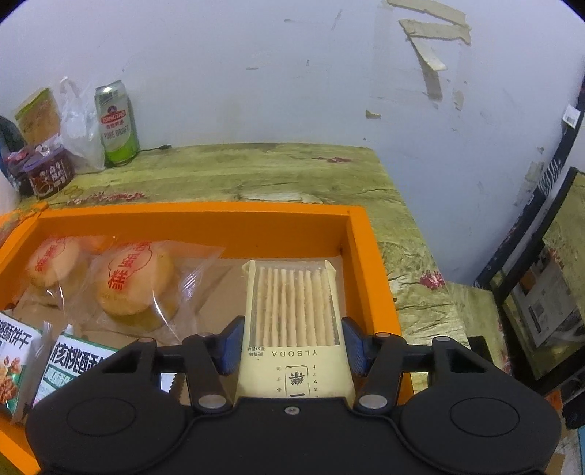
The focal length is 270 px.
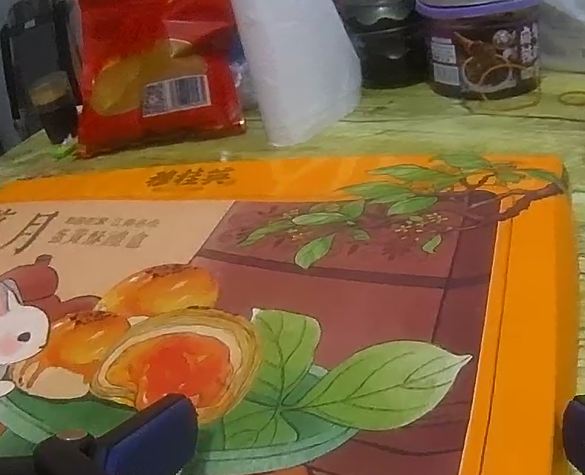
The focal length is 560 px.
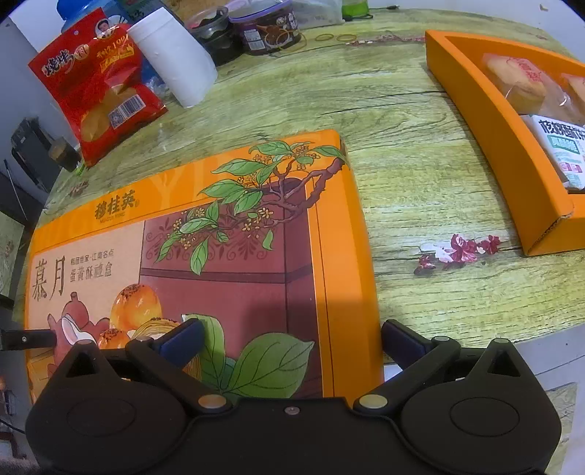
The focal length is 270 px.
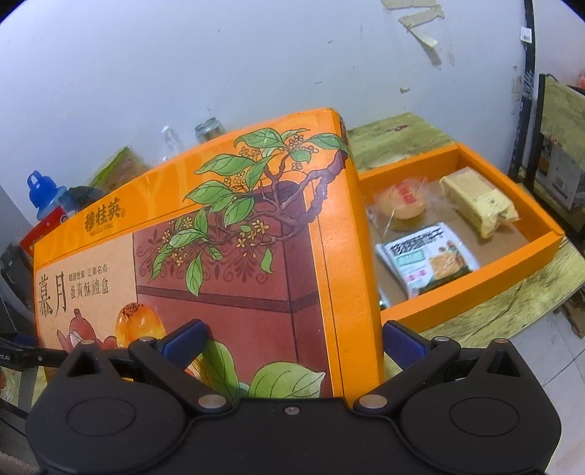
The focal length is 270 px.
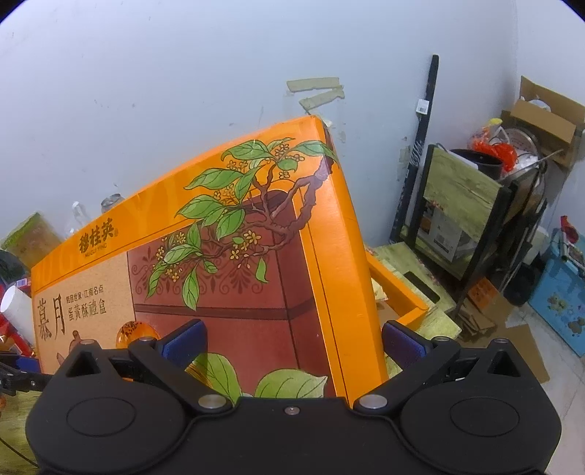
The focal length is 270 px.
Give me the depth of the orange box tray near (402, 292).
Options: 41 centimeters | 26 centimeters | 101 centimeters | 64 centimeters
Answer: 41 centimeters
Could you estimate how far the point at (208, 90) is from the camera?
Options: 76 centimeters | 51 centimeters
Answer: 51 centimeters
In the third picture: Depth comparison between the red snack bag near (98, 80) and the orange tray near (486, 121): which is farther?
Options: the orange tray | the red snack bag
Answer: the red snack bag
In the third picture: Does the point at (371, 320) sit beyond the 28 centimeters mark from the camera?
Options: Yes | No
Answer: No
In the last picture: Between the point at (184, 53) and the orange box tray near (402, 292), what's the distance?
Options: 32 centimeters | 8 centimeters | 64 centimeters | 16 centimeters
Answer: 64 centimeters
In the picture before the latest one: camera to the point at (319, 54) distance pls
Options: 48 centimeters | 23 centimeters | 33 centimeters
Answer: 48 centimeters
